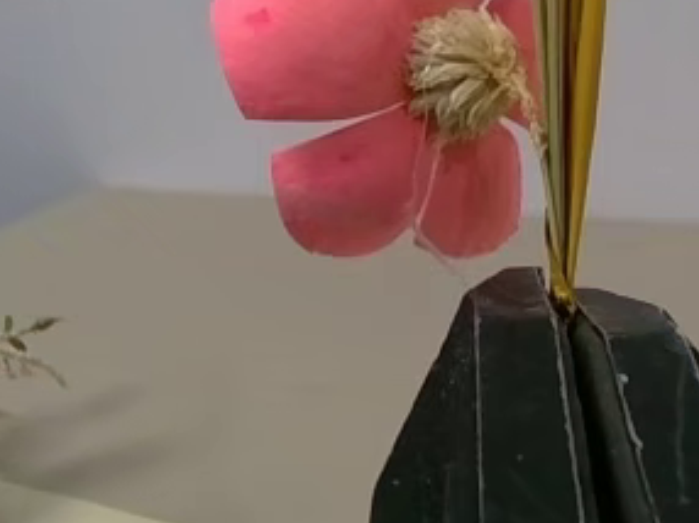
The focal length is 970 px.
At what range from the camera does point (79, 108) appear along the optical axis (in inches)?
35.66

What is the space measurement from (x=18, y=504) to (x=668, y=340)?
0.456 m

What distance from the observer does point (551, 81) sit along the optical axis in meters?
0.101

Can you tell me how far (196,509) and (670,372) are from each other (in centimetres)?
40.8

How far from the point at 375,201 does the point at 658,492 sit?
5.9cm

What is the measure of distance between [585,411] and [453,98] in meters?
0.049

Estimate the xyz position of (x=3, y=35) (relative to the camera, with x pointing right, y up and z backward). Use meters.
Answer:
(-0.312, 0.207, -0.914)

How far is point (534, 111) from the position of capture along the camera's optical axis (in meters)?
0.115

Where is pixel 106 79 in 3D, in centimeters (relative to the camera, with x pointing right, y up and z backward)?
(-21.2, 16.2, -88.1)

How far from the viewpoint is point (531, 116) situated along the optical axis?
0.379 feet

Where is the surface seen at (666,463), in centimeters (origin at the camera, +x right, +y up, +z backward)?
(2.1, -1.4, -6.3)

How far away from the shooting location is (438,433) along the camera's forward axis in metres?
0.070

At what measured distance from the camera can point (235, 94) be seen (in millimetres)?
101

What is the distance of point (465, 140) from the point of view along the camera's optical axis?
117 mm

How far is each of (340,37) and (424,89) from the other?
0.55 inches

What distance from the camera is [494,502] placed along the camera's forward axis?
0.202ft

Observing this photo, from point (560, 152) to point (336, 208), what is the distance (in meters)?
0.027

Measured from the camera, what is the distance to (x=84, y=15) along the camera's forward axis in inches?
34.10
